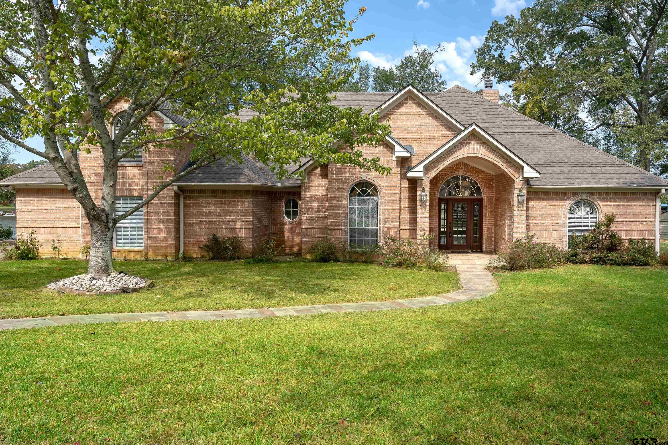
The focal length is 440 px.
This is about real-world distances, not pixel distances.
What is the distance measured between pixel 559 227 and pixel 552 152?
11.4ft

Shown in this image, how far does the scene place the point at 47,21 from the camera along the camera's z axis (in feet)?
35.6

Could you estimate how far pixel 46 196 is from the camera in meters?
17.3

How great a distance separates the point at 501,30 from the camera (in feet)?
110

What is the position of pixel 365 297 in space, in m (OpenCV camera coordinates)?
(0.72, 1.70, 9.93)

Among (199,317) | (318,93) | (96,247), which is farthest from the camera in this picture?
(318,93)

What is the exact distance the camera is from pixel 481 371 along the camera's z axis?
17.2ft

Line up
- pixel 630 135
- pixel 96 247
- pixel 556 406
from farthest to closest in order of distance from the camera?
pixel 630 135 → pixel 96 247 → pixel 556 406

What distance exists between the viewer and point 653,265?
1488 centimetres

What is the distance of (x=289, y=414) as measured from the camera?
417 cm

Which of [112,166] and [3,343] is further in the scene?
[112,166]

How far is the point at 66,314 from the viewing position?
321 inches

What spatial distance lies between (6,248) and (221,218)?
31.5 ft

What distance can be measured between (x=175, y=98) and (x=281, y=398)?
9.76 m

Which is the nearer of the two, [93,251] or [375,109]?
[93,251]

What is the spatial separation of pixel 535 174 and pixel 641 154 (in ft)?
61.7

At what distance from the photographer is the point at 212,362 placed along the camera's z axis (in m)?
5.52

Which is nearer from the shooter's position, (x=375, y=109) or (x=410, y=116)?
(x=375, y=109)

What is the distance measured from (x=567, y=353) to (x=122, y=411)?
5.42 m

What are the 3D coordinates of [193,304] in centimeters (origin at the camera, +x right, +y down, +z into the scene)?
(-288, 169, 905)

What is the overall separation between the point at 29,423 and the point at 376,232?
1350 cm

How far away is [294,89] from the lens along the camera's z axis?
35.4ft

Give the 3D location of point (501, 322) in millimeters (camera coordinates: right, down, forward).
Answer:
(2936, 1755, 7695)
